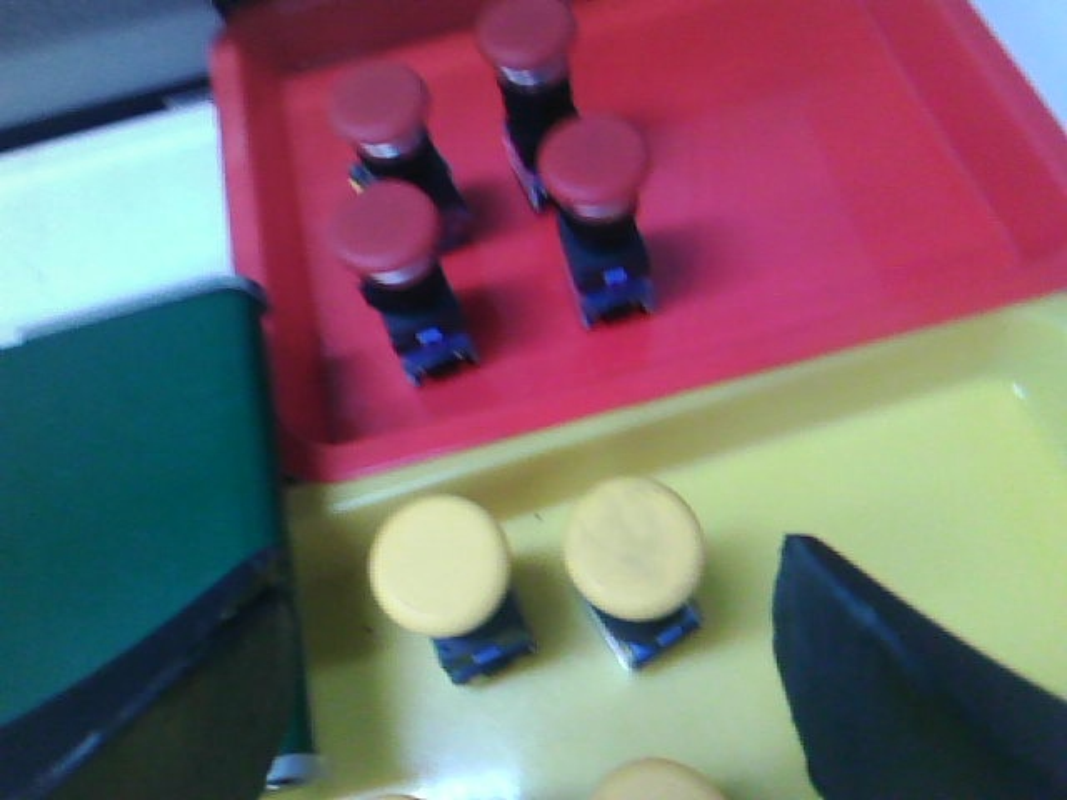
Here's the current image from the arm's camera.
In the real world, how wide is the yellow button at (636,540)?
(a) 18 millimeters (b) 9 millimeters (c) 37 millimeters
c
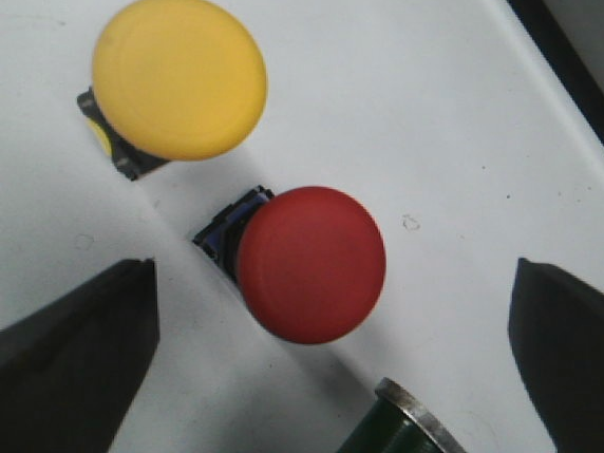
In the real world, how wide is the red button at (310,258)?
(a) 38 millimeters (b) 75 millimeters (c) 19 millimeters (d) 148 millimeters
a
